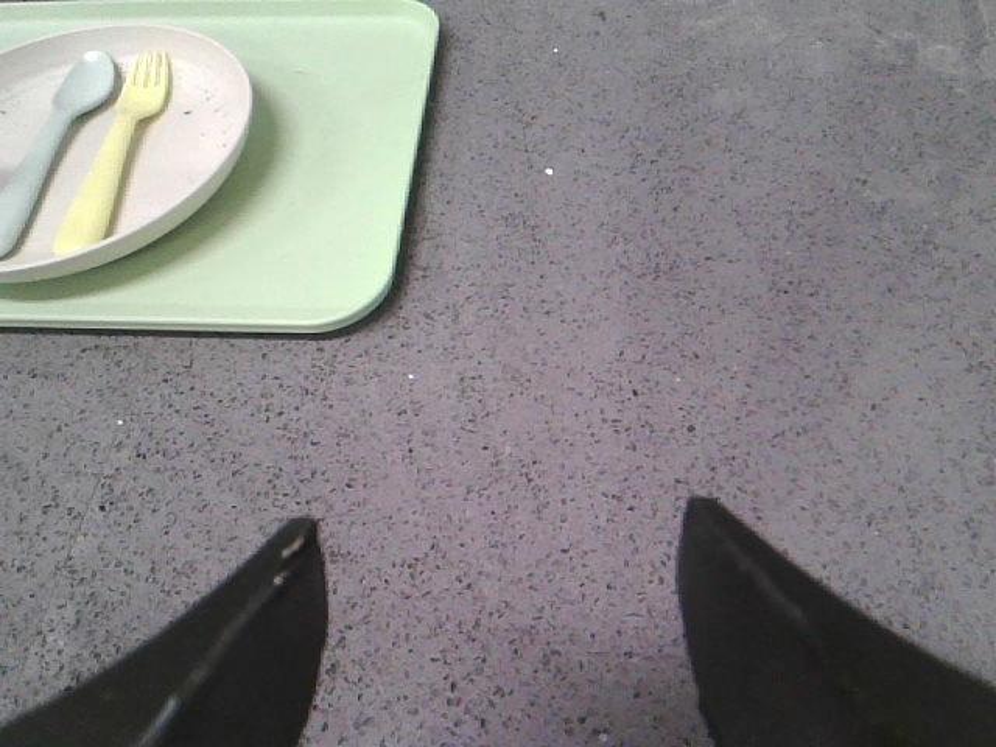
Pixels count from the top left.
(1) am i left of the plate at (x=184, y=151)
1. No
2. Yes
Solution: 1
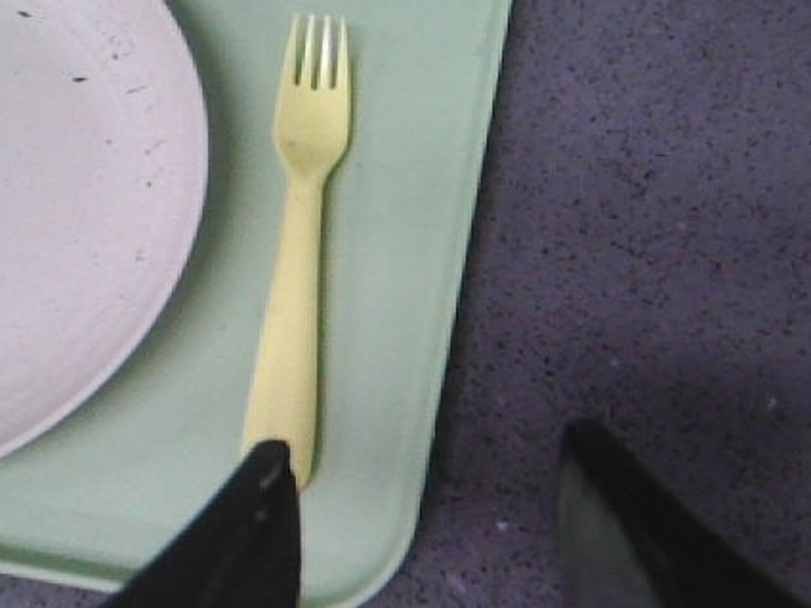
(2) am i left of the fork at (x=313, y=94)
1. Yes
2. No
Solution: 2
